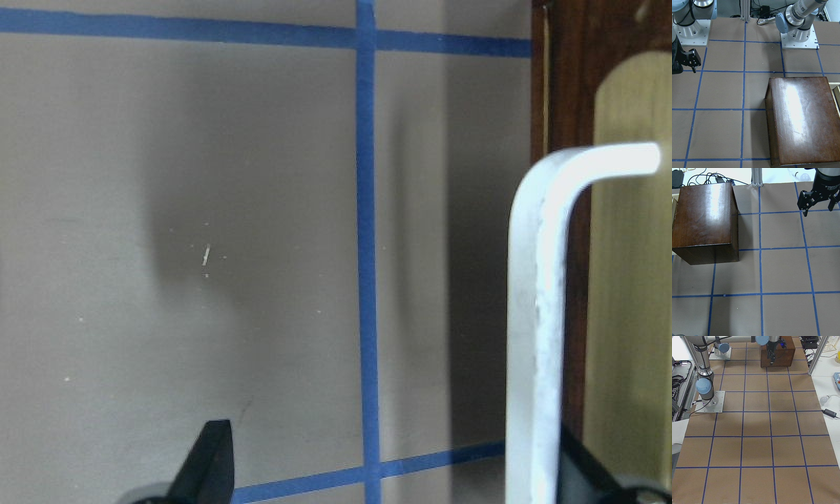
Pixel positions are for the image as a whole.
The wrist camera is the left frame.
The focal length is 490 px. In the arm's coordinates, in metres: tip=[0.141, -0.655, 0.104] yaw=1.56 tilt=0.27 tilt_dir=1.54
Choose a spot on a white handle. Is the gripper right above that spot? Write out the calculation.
White handle: pixel (537, 316)
Where the gripper would land: (309, 338)
Offset right in the picture ~ 0.040 m
Offset up in the picture ~ 0.040 m
Picture right, in the arm's axes = (cos(yaw), sin(yaw)) = (cos(1.56), sin(1.56)) = (0.011, 1.000)
Picture up, in the arm's axes = (-sin(yaw), cos(yaw)) = (-1.000, 0.011)
Move = offset right * picture right + offset up * picture up = 0.040 * (0.011, 1.000) + 0.040 * (-1.000, 0.011) = (-0.040, 0.040) m
New position = tip + move = (0.141, -0.655) + (-0.040, 0.040) = (0.101, -0.615) m
Distance to move = sqrt((-0.040)**2 + 0.040**2) = 0.057 m
Lined up (within 0.02 m)? 0.057 >= 0.02, so no
